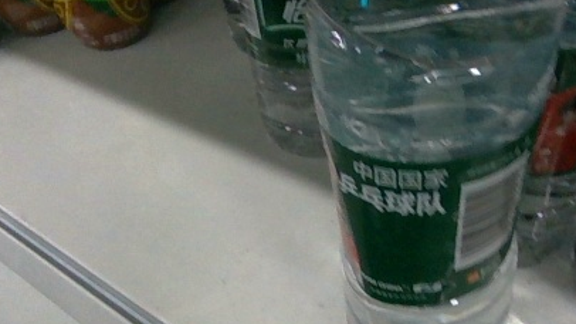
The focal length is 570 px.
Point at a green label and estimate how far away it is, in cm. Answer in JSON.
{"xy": [422, 223], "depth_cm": 13.8}
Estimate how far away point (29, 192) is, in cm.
32.5
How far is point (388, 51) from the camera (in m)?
0.113
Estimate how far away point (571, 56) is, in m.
0.173
